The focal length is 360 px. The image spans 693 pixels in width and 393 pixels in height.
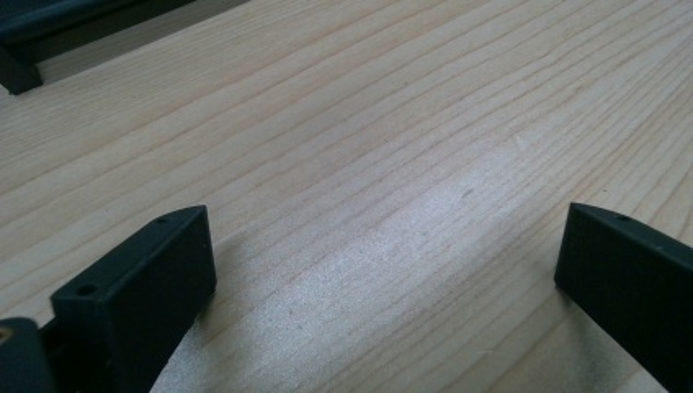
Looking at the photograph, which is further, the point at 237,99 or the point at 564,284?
the point at 237,99

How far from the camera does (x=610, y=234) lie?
7.1cm

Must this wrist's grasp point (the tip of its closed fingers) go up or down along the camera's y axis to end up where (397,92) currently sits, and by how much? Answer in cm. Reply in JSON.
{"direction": "up", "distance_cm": 4.7}

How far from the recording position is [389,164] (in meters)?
0.12

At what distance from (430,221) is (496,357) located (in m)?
0.04

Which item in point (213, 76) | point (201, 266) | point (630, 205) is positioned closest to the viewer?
point (201, 266)

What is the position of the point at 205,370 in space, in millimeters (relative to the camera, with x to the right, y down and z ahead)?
(-37, 46, 93)

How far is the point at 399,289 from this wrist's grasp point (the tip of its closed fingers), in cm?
2.3

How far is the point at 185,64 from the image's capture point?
142mm

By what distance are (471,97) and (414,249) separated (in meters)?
0.07

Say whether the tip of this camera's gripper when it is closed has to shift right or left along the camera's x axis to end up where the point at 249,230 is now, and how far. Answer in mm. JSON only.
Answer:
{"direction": "left", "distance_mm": 40}

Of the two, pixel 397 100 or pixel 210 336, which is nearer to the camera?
pixel 210 336

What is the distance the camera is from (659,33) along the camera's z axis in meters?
0.15

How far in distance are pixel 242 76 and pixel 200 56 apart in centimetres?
2.2

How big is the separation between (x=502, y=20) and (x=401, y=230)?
11.0cm

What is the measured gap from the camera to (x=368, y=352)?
0.10 metres

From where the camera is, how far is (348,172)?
0.12 m

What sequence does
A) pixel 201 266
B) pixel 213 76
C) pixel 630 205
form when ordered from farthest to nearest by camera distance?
pixel 213 76, pixel 630 205, pixel 201 266

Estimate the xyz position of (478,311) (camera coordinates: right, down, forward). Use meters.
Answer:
(0.037, 0.033, 0.100)

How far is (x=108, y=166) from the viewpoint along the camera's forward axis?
12.1 cm

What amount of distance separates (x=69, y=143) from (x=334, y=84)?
0.10 m

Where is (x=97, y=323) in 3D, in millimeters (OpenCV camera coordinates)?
(-38, 19, 54)

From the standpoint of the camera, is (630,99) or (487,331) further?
(630,99)

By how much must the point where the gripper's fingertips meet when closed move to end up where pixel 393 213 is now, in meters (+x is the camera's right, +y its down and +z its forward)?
(0.005, -0.002, 0.000)

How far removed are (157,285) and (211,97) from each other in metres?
0.09

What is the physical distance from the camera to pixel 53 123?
0.424 feet

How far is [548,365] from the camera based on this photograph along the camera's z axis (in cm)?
9.4
